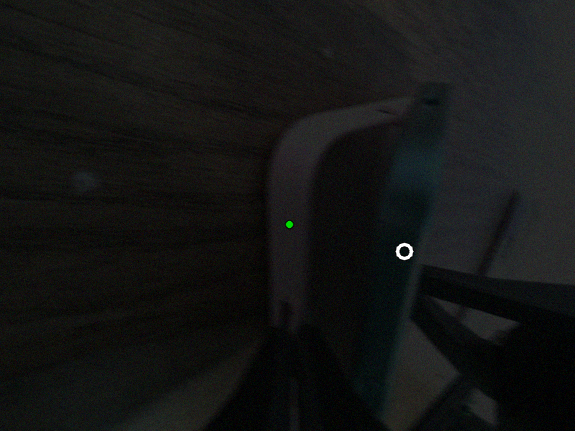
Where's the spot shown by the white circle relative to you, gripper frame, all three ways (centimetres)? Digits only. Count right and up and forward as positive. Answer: [1.9, 4.1, -1.9]
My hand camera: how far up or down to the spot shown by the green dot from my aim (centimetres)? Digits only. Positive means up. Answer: 3.8
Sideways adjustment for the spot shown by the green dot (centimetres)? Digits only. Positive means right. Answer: -0.1
